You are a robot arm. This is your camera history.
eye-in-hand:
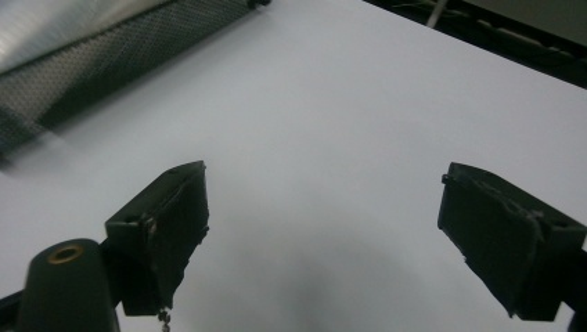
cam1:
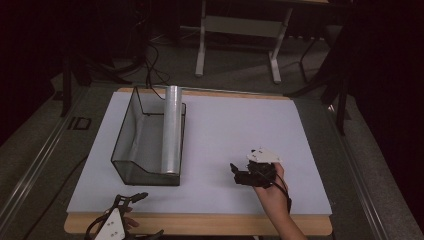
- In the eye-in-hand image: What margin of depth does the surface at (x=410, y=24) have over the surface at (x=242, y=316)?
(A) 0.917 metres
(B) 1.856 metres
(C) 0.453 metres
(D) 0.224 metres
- D
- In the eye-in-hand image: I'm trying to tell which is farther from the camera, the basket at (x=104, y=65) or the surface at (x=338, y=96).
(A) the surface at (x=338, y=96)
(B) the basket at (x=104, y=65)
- A
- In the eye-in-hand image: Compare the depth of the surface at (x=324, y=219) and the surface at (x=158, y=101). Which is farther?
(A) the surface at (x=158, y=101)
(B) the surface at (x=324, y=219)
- A
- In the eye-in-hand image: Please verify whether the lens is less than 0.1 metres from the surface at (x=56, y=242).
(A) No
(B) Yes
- A
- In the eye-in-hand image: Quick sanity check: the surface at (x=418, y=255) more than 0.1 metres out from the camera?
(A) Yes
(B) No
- A
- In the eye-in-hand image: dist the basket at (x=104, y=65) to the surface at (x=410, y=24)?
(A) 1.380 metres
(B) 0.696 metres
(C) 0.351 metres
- C
